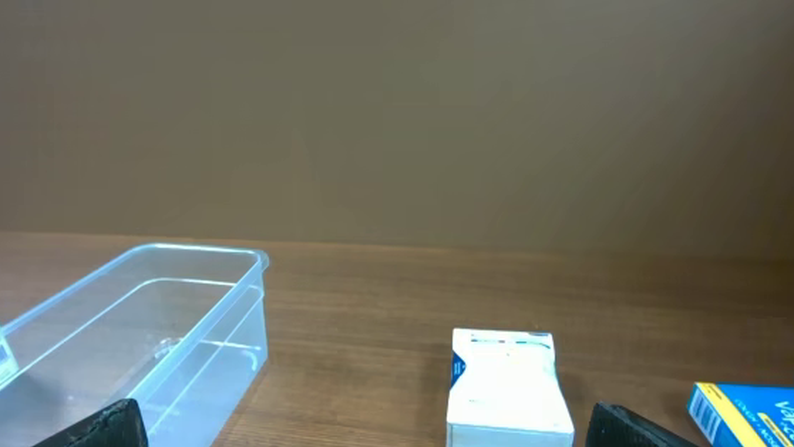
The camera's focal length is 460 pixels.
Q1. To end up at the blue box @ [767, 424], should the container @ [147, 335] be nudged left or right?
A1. right

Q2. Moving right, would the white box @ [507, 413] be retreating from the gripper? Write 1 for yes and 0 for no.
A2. 1

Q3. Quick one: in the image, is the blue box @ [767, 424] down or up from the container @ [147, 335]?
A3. down

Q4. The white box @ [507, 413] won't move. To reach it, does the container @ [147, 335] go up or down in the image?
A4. down

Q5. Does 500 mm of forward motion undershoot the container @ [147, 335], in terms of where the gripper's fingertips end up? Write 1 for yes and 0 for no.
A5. 0

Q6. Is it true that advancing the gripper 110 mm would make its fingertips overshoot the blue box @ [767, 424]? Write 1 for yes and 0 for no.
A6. 0

